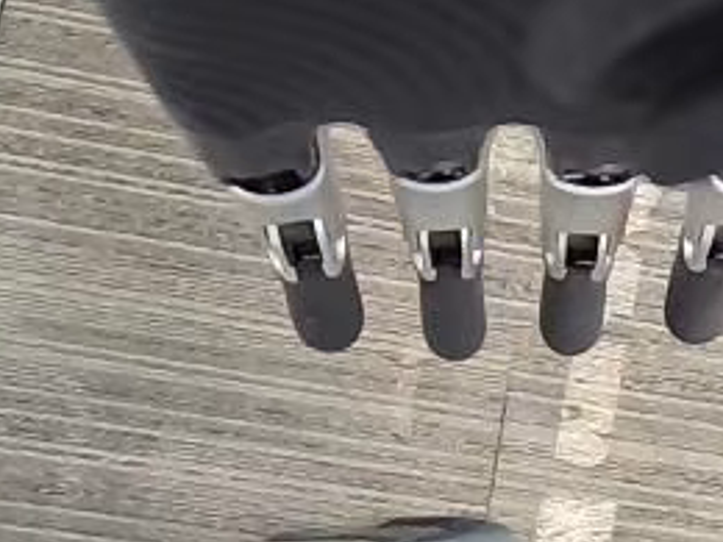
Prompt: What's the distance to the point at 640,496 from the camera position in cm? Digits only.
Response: 64.6

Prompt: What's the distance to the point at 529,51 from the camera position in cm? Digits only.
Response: 7.0

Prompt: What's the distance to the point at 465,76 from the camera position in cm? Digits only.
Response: 7.7

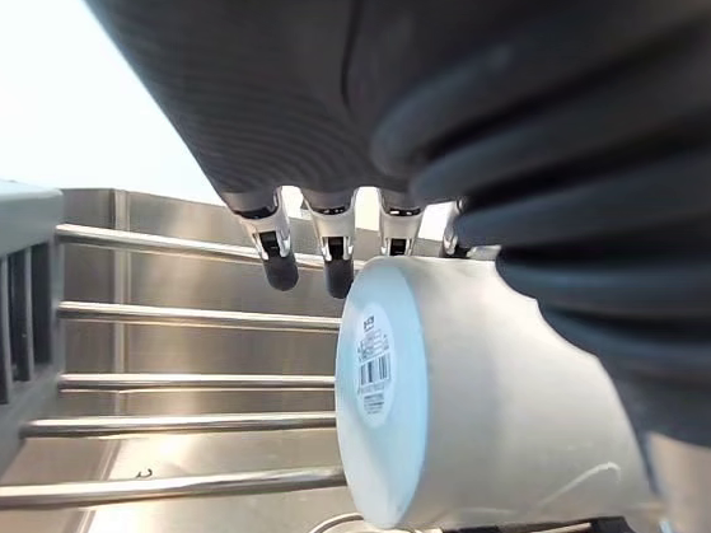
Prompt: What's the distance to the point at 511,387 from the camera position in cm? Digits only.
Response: 8.3

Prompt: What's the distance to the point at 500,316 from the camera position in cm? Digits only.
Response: 9.1

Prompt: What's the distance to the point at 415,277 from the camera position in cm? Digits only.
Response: 9.8

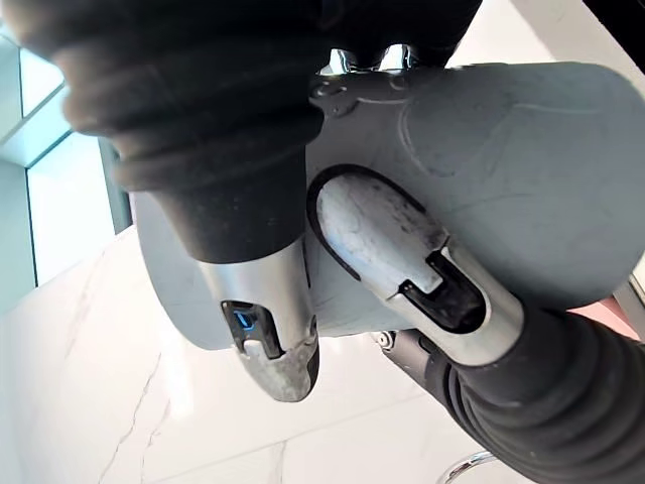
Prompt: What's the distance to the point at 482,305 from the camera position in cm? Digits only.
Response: 6.8

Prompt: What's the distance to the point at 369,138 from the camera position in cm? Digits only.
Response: 8.0

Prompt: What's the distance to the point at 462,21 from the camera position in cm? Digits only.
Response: 7.5

